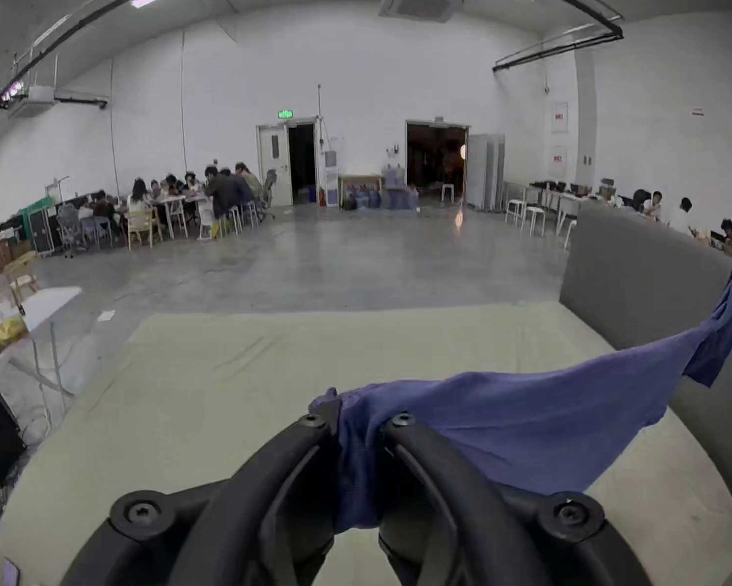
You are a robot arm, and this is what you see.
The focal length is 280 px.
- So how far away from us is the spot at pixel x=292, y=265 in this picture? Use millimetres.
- The camera is 3136 millimetres from the spot at pixel x=292, y=265.
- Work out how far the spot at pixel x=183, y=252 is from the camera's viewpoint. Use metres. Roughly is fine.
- I'd say 3.56 metres.
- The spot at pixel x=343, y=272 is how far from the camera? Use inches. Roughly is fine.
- I'd say 117 inches.
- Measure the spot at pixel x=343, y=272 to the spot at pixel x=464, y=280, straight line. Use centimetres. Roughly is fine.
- ~127 centimetres
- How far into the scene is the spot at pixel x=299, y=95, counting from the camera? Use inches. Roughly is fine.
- Looks like 206 inches.
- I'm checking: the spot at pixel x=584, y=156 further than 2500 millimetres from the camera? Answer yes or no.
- Yes
